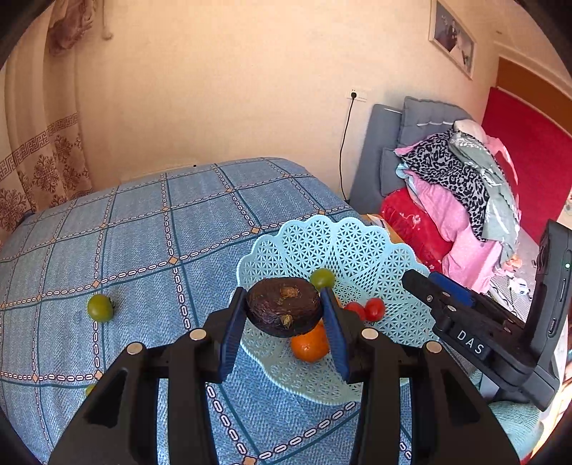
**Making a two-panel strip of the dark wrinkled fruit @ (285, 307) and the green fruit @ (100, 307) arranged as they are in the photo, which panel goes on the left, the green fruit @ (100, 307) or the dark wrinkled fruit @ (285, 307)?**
The green fruit.

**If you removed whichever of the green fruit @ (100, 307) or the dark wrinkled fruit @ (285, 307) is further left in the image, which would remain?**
The dark wrinkled fruit.

